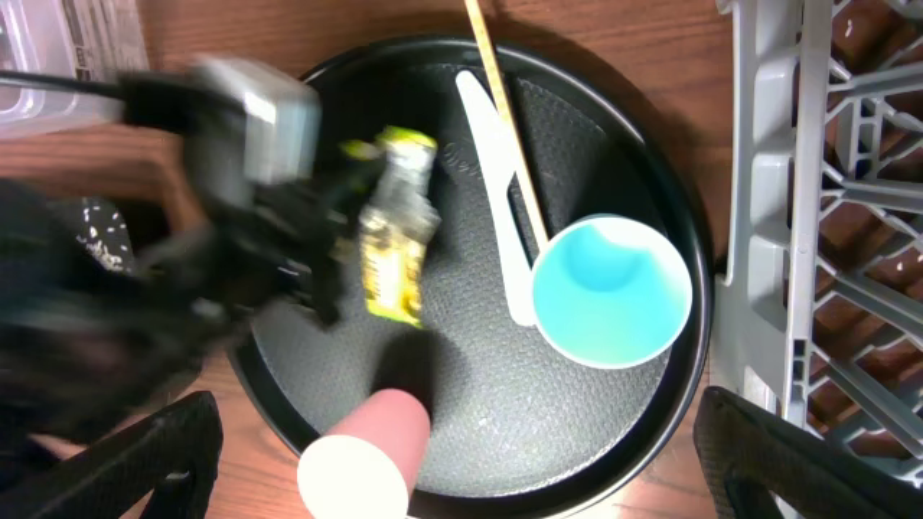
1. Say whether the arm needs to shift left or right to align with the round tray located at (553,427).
Right.
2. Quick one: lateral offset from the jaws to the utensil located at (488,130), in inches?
0.7 inches right.
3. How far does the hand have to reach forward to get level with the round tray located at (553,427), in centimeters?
18.9 centimeters.
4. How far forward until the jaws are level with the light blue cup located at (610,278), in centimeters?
19.2 centimeters.
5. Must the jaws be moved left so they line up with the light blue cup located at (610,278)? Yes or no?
No.
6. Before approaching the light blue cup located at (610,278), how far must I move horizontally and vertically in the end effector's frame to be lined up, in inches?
3.8 inches right / 2.5 inches down.
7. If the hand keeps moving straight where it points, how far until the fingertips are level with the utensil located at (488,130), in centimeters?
23.4 centimeters.
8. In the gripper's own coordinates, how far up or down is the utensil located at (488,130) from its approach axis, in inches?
0.8 inches up.
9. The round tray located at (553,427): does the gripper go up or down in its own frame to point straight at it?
Down.
